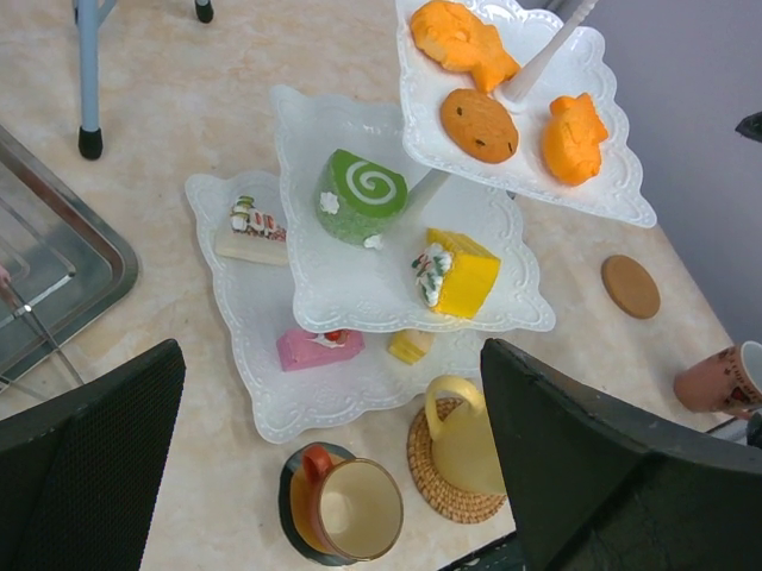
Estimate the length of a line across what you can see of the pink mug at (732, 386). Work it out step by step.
True span ≈ 7.6 cm
Opposite edges: (729, 413), (737, 345)
Span in pixels = √((737 − 729)² + (413 − 345)²) = 68 px
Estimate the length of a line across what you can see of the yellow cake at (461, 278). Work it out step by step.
True span ≈ 5.0 cm
Opposite edges: (417, 258), (488, 291)
Span in pixels = √((488 − 417)² + (291 − 258)²) = 78 px
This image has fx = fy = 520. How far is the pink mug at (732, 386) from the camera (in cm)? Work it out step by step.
Depth = focal length × true span ÷ span in pixels = 520 × 7.6 ÷ 68 = 58.1 cm
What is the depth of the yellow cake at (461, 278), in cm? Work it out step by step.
Depth = focal length × true span ÷ span in pixels = 520 × 5.0 ÷ 78 = 33.3 cm
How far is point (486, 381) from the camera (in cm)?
14.5
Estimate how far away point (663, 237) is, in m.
0.750
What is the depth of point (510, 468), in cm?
12.6
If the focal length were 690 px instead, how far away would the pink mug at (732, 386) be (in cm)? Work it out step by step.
Depth = focal length × true span ÷ span in pixels = 690 × 7.6 ÷ 68 = 77.1 cm
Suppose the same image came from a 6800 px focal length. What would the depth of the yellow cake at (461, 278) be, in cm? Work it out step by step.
Depth = focal length × true span ÷ span in pixels = 6800 × 5.0 ÷ 78 = 435.9 cm
